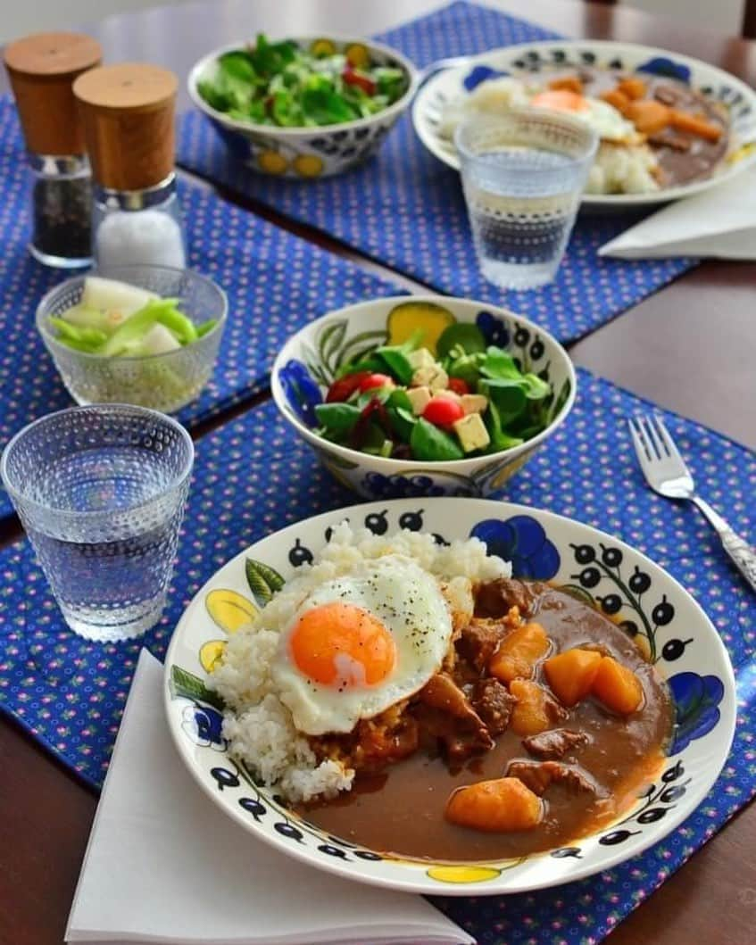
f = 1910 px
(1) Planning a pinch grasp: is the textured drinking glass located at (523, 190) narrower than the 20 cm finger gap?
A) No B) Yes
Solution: B
